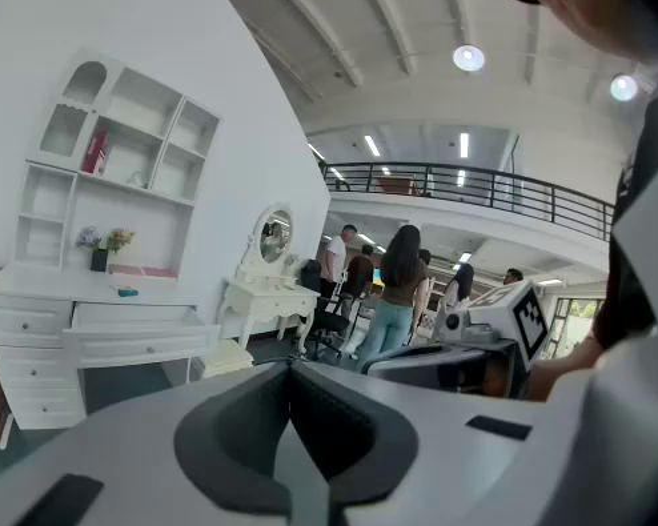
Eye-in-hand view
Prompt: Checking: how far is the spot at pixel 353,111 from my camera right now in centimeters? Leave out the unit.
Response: 412

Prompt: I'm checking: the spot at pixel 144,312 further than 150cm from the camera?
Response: no

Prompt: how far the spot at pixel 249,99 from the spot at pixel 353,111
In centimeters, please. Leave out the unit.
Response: 362

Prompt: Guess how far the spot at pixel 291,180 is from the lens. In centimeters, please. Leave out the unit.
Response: 212

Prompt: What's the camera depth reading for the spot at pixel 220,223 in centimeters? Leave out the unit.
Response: 150

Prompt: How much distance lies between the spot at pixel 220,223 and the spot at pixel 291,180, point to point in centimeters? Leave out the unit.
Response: 98

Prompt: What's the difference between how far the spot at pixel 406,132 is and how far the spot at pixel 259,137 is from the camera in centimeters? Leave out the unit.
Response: 253

